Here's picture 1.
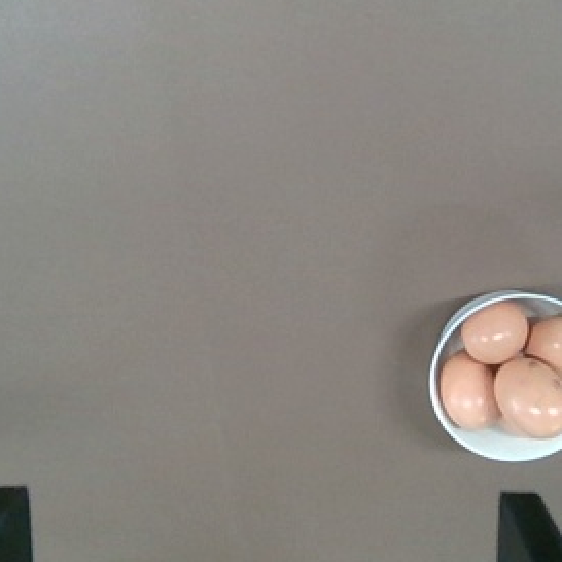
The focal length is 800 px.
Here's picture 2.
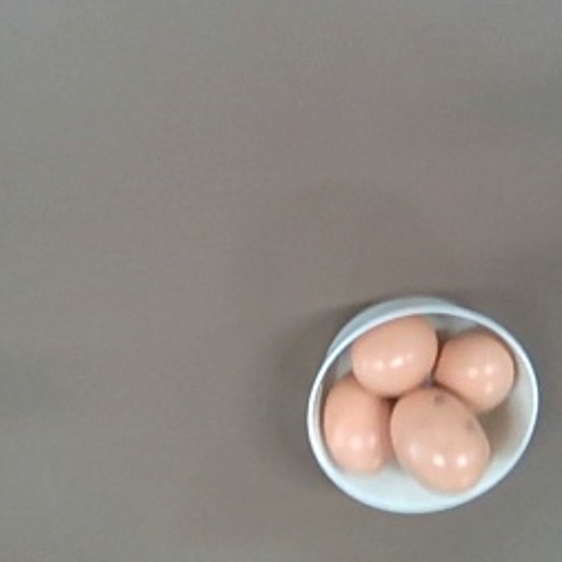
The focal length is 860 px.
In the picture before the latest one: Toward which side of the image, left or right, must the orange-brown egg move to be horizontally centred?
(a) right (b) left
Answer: (b) left
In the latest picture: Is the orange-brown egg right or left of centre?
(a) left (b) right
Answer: (b) right
